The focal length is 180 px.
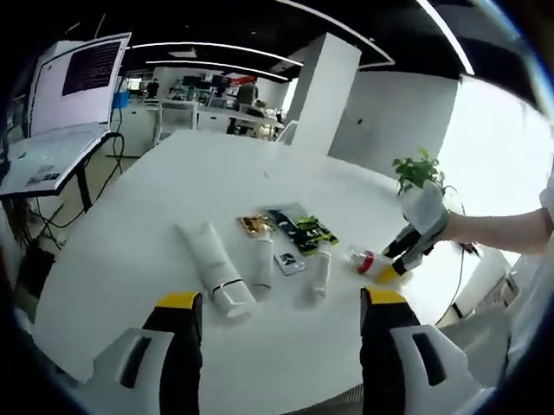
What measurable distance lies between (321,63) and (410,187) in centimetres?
252.3

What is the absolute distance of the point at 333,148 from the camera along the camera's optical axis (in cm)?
379.7

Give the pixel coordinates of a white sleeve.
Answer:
[549,191]

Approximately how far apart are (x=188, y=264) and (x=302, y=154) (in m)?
0.98

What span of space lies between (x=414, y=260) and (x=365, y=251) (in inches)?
4.01

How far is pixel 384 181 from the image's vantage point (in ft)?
4.22

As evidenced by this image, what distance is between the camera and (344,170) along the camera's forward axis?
105.6cm

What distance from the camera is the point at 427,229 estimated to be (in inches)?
8.69

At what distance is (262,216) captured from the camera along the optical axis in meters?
0.39

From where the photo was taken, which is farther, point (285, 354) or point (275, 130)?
point (275, 130)

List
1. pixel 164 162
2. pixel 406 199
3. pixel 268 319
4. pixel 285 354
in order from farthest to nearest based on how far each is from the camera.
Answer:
1. pixel 164 162
2. pixel 406 199
3. pixel 268 319
4. pixel 285 354

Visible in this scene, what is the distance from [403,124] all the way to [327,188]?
8.777ft

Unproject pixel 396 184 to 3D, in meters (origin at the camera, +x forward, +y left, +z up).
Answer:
(1.396, -1.041, 0.204)

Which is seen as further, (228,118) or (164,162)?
(228,118)

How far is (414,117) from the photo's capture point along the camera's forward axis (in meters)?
2.02

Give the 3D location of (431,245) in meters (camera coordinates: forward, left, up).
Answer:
(0.227, -0.255, -0.065)

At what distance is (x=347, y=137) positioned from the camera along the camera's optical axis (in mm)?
3441

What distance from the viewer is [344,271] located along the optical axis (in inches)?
12.45
